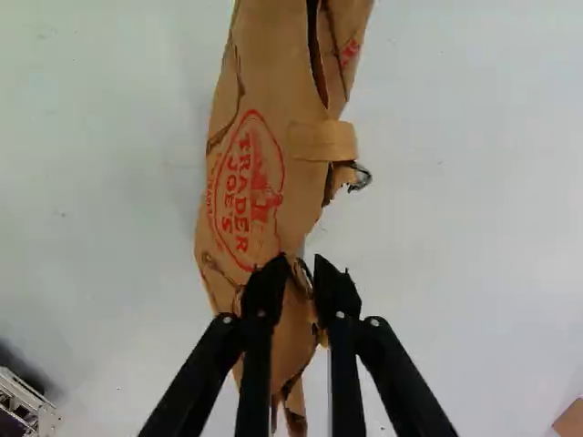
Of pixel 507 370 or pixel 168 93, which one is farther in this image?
pixel 507 370

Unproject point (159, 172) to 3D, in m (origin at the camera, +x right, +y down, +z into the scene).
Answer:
(-0.255, -0.101, 0.397)

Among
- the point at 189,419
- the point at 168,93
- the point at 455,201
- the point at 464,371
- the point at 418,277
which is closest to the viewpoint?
the point at 189,419

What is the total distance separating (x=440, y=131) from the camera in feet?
1.448

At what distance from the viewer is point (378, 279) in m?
0.541

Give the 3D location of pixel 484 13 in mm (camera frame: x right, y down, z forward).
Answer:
(341, -396, 379)

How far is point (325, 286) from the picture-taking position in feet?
0.497

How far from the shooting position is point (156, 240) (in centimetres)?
43.5

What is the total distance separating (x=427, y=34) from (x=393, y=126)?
161 mm

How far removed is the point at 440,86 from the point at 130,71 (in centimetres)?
54.7

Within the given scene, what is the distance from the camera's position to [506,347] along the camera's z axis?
0.708 meters

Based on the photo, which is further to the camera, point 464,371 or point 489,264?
point 464,371

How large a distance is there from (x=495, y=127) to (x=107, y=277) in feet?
2.862

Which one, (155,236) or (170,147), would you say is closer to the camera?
(170,147)

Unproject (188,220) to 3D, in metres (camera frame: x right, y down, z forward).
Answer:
(-0.220, -0.014, 0.430)

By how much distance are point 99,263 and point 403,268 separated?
66.9 centimetres

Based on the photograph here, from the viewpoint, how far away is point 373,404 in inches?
27.48

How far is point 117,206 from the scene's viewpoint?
0.405 meters

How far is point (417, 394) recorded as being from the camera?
0.088m

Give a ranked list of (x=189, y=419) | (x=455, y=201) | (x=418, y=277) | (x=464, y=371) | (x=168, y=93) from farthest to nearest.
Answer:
(x=464, y=371), (x=418, y=277), (x=455, y=201), (x=168, y=93), (x=189, y=419)

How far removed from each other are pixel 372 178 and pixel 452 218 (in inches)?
9.24

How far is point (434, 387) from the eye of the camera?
0.719 metres

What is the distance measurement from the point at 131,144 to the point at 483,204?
748 millimetres
